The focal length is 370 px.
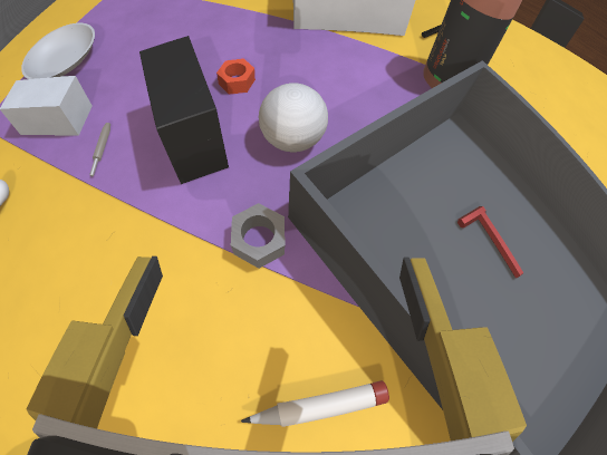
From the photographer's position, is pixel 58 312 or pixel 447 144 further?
pixel 447 144

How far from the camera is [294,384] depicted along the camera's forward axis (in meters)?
0.247

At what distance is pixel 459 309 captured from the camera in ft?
0.882

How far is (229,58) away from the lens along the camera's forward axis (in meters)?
0.362

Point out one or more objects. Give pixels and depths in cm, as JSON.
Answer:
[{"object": "hex key", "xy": [493, 236], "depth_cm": 28.8}, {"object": "plug", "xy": [100, 146], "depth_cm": 30.3}, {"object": "box", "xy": [183, 109], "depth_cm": 23.7}, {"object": "marker", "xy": [323, 406], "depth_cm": 22.7}, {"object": "bin", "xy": [560, 232], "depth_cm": 30.1}, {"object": "ball", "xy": [292, 117], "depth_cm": 27.1}]

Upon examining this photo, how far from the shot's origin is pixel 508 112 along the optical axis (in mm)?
293

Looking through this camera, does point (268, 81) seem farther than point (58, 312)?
Yes

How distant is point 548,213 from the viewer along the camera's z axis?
1.010 feet

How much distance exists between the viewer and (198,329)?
0.847 feet

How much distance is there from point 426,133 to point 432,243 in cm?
11.1

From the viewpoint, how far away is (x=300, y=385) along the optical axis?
0.811ft

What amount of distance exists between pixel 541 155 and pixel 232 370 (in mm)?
314

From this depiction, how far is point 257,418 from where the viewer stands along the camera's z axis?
0.225 m

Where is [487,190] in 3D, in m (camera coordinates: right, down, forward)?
(0.168, -0.033, 0.313)

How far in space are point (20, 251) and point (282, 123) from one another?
0.849ft

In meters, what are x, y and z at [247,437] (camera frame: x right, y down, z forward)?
(-0.039, 0.146, 0.230)

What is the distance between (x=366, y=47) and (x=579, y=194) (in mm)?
270
